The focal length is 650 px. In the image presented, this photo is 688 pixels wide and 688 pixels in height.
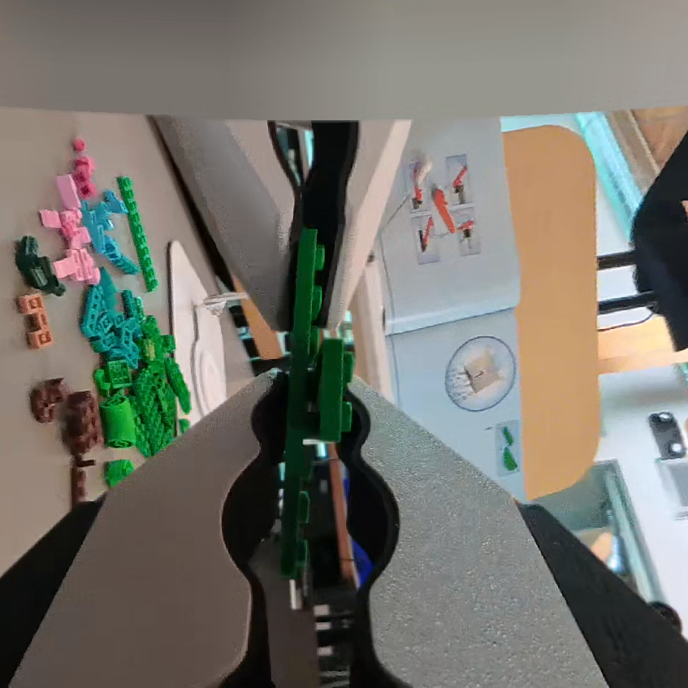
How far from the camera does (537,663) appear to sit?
0.069 metres

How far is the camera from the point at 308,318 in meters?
0.122

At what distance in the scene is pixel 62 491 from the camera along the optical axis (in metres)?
0.297

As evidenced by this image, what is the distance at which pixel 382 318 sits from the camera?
0.560m

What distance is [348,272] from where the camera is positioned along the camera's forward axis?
13.3 centimetres

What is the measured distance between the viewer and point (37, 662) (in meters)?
0.066

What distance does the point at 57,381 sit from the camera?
30.3 cm

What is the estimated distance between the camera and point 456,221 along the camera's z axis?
573 millimetres

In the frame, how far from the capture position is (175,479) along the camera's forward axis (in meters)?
0.097
